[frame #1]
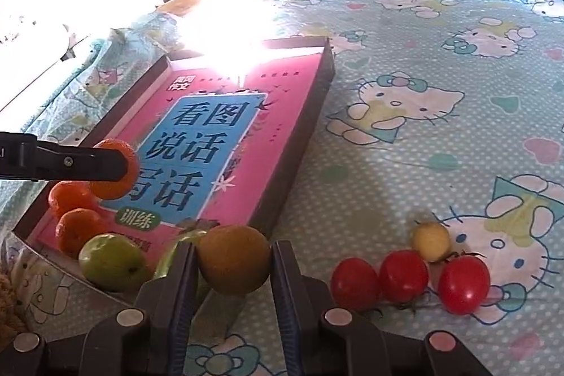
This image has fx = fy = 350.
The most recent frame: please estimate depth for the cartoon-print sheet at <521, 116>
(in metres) 0.211 m
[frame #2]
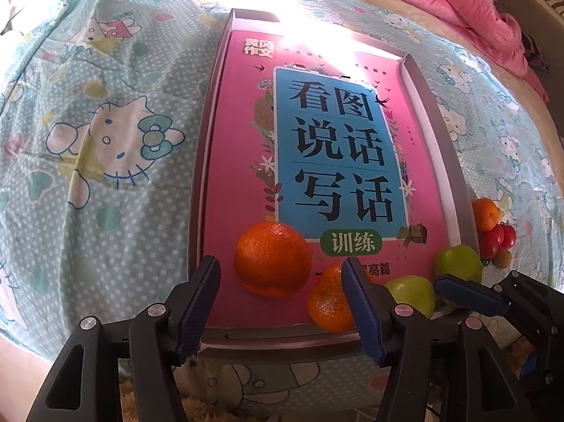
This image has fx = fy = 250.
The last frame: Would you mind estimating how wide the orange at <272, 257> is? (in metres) 0.040 m
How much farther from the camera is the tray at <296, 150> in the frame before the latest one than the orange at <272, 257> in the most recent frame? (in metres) 0.133 m
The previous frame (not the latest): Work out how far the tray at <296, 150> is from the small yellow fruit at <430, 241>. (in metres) 0.118 m
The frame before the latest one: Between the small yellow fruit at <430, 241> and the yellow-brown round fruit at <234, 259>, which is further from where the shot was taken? the small yellow fruit
